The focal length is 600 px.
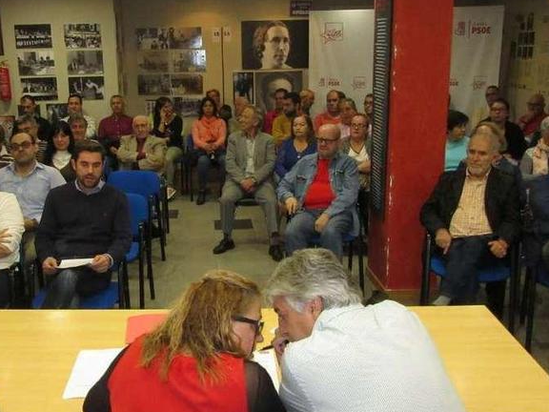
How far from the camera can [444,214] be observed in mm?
3711

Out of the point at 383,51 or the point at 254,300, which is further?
the point at 383,51

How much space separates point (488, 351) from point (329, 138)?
242 cm

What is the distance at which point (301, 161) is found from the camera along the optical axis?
177 inches

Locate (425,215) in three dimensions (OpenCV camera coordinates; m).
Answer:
(0.91, 0.05, 3.75)

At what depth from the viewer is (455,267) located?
11.3 ft

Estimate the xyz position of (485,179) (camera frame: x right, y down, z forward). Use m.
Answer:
(1.24, -0.16, 3.67)

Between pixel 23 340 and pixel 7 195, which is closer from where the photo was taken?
pixel 23 340

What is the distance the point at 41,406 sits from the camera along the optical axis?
175 cm

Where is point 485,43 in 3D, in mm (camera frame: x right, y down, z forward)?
(3000, -2322, 8822)

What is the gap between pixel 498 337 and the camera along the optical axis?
7.13 ft

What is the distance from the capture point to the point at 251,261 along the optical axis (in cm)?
500

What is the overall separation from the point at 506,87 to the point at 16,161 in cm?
832

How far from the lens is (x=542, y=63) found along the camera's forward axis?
8598mm

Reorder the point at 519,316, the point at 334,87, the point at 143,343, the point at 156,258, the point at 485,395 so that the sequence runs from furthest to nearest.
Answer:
the point at 334,87, the point at 156,258, the point at 519,316, the point at 485,395, the point at 143,343

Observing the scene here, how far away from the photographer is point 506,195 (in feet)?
11.8

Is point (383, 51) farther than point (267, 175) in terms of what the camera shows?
No

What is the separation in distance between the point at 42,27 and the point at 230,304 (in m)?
7.97

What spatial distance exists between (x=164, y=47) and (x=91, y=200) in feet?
22.0

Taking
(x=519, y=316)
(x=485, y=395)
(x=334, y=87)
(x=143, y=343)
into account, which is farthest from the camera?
(x=334, y=87)

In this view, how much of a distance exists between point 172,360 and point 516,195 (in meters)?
2.78

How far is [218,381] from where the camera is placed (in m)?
1.41

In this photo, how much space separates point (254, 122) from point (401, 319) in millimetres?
4237
